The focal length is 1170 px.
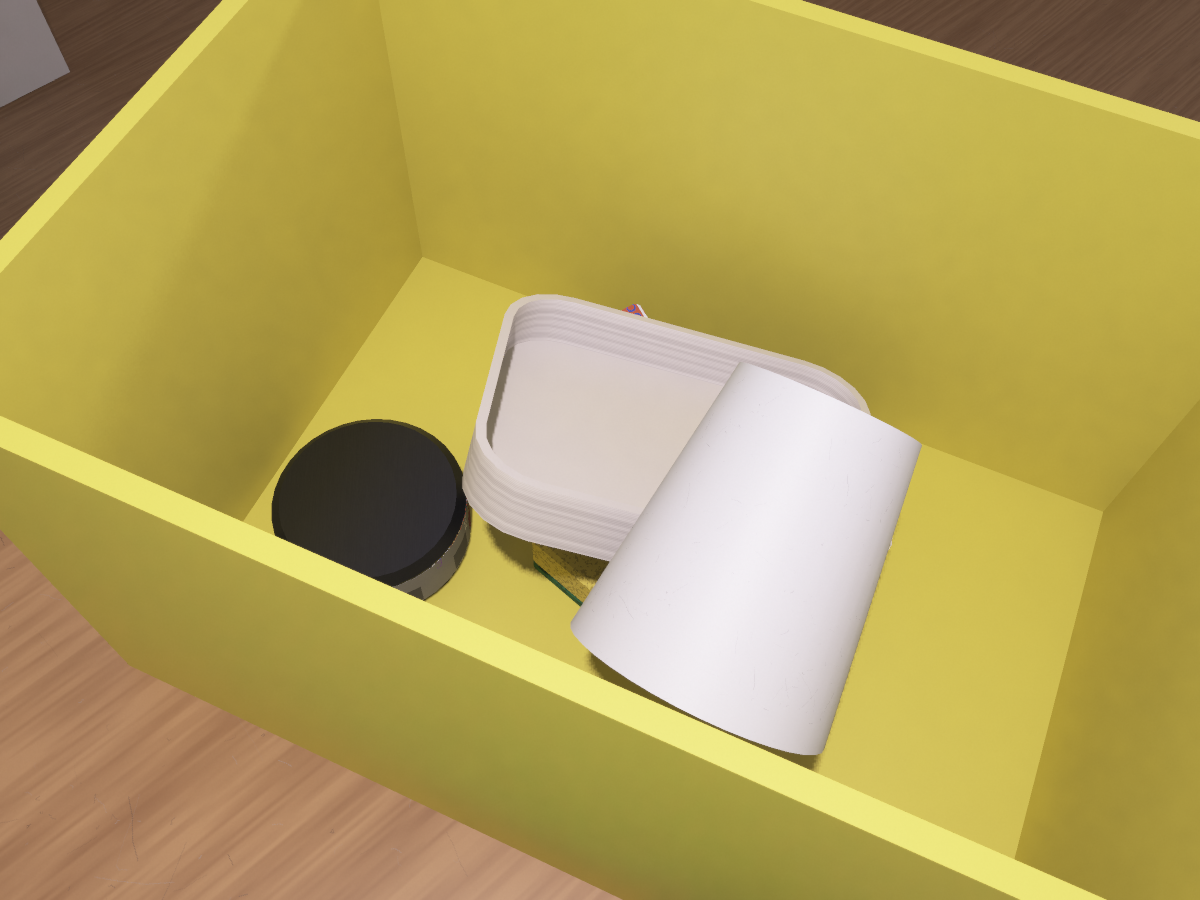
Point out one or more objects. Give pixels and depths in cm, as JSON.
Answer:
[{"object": "can", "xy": [377, 504], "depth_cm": 50.7}]

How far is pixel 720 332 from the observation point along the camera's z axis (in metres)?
0.565

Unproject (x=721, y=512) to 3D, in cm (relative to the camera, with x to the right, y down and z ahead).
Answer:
(3.6, 1.8, 34.5)

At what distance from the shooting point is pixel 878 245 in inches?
18.64

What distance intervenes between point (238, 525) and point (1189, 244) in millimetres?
332

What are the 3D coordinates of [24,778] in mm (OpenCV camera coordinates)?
(-238, 136, 482)

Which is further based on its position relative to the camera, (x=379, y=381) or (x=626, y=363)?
(x=379, y=381)

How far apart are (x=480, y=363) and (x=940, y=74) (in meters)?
0.273

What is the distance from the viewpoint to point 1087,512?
0.552 meters

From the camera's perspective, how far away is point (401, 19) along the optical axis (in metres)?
0.484

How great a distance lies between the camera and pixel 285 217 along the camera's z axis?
1.559ft

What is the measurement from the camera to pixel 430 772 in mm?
419

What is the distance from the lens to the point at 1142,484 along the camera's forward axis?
19.78 inches

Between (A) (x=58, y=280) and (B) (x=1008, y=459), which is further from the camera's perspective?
(B) (x=1008, y=459)

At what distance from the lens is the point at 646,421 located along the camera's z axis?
475mm

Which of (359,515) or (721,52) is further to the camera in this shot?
(359,515)

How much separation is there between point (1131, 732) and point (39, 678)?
0.435 metres

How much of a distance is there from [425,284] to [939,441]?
0.273 m
